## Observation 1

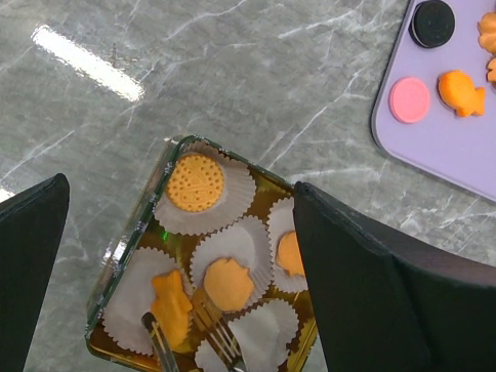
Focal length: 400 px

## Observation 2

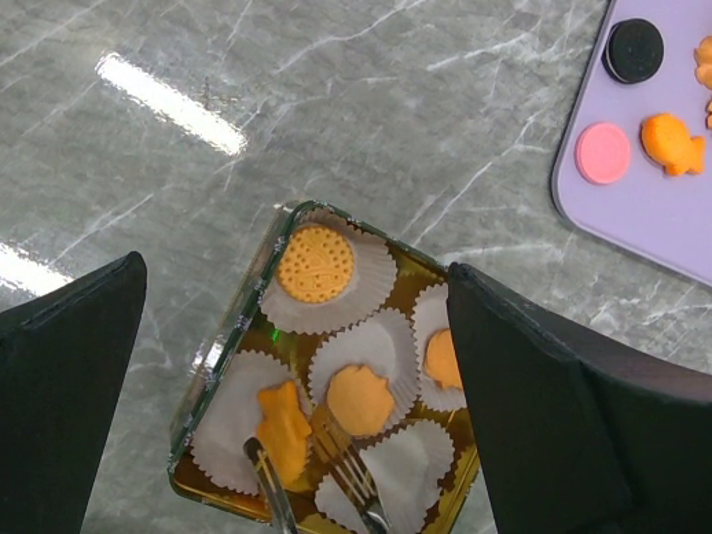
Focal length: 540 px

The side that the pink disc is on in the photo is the right.
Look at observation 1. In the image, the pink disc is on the right.
